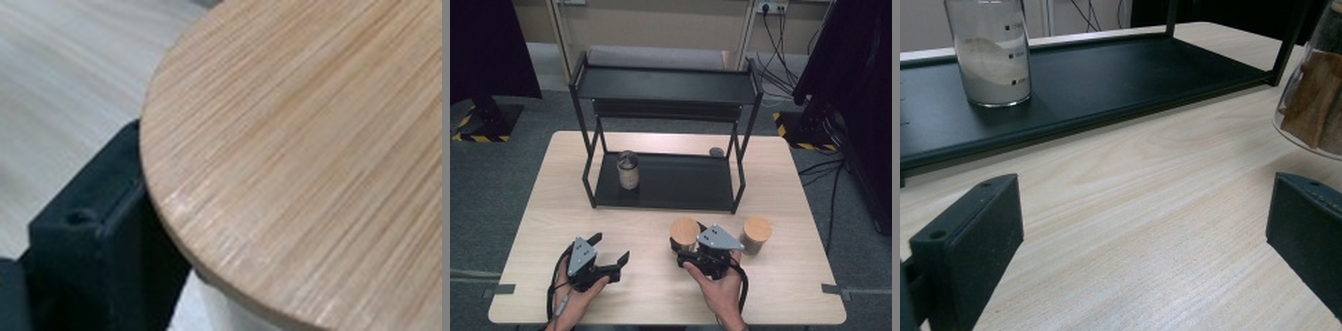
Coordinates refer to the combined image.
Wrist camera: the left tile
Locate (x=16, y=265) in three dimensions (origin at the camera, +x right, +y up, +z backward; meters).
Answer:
(-0.021, -0.010, -0.072)

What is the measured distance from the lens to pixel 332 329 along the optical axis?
0.05 meters

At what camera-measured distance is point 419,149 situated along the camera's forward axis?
6.4 cm

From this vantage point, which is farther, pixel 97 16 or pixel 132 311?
pixel 97 16

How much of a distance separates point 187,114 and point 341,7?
26 mm

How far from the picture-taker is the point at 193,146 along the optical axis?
0.225 feet

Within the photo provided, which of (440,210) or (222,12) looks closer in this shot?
(440,210)

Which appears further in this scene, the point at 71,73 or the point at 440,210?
the point at 71,73

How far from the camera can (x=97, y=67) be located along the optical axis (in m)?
0.30

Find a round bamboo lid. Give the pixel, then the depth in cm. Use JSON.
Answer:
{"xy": [419, 141], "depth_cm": 6.5}

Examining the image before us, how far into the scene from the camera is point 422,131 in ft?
0.21

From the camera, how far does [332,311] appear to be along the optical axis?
54 mm

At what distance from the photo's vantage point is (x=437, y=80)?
0.07 meters

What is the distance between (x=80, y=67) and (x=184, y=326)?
0.15 meters

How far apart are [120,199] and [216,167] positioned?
0.043 ft

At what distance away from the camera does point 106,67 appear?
0.30m

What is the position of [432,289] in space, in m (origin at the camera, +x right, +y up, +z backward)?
(0.018, -0.011, -0.054)
